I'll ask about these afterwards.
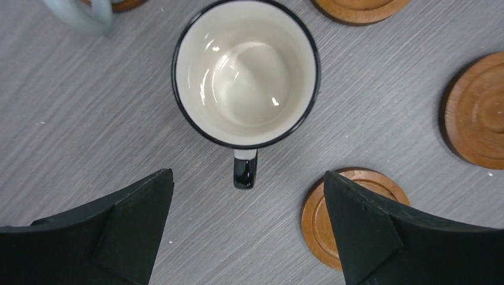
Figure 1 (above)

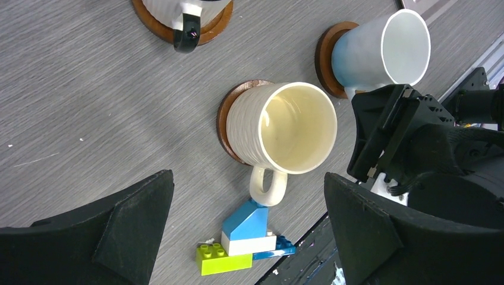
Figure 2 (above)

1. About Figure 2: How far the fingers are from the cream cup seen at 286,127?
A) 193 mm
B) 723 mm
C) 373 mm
A
